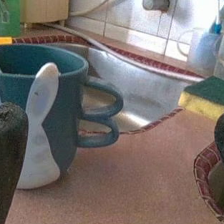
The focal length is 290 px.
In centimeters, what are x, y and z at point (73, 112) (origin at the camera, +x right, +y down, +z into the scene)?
(-2.7, 0.0, 19.5)

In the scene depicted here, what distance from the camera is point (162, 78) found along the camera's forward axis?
56.0cm

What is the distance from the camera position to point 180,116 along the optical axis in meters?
0.370

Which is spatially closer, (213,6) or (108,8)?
(213,6)

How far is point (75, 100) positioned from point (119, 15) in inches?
22.18

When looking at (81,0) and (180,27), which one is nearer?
(180,27)

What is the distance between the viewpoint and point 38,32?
69.5 cm

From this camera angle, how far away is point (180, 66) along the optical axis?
0.576 meters

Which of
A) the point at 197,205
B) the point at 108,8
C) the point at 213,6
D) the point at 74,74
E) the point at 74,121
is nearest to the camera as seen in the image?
the point at 74,74

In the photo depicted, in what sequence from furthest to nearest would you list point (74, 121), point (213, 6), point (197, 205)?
point (213, 6)
point (197, 205)
point (74, 121)

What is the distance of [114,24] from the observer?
720 millimetres

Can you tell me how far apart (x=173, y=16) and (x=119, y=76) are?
0.173m

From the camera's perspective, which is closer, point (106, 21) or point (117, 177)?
point (117, 177)

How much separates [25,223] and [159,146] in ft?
0.511

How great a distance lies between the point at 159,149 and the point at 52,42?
47.4 cm

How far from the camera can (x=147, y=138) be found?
308 millimetres

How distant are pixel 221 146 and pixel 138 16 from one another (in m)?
0.622

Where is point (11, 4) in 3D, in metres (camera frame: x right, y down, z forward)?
(-0.214, -0.227, 0.591)

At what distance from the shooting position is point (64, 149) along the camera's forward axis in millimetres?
204

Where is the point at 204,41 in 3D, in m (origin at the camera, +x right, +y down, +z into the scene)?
(0.166, -0.127, 0.523)

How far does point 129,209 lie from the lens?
212mm

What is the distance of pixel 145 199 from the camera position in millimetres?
224
